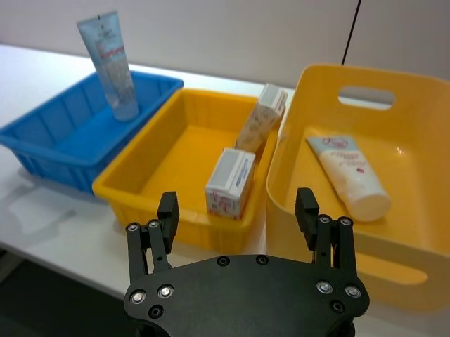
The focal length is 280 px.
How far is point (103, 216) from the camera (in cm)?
35.6
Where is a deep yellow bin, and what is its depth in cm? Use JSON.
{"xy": [403, 140], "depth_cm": 41.9}
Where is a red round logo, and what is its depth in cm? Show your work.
Position in the image: (339, 143)
Endpoints: (323, 142), (347, 142)
Size in the image = 347 - 323 = 24 px
Real size ≈ 3.6 cm
Depth = focal length × real size / size in the image = 280 × 3.6 / 24 = 42.0 cm
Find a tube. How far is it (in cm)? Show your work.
Position in the image: (99, 31)
Endpoints: (96, 16), (122, 120)
Size in the image = √((122 - 96)² + (120 - 16)²) = 107 px
Real size ≈ 15.8 cm
Depth = focal length × real size / size in the image = 280 × 15.8 / 107 = 41.3 cm
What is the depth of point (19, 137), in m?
0.40
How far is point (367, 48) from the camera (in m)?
0.47
